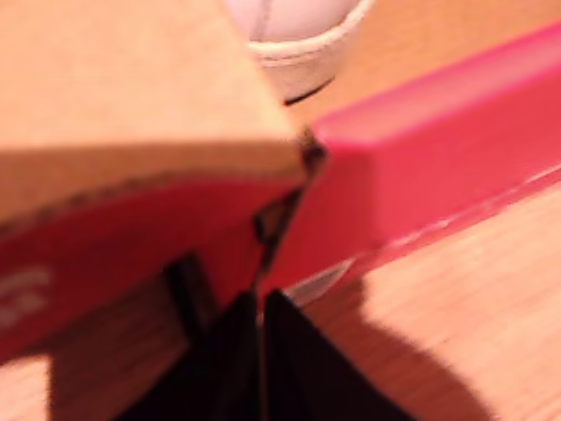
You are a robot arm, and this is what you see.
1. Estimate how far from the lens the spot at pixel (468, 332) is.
20.8 cm.
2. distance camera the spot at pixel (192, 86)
9.6 cm.
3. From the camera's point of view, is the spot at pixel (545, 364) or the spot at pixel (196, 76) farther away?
The spot at pixel (545, 364).
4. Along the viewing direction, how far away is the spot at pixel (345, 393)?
9.7 cm.
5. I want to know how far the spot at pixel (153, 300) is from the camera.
20.1 cm.
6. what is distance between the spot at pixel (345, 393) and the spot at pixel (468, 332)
11.8 cm.
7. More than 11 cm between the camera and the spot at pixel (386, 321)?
Yes.
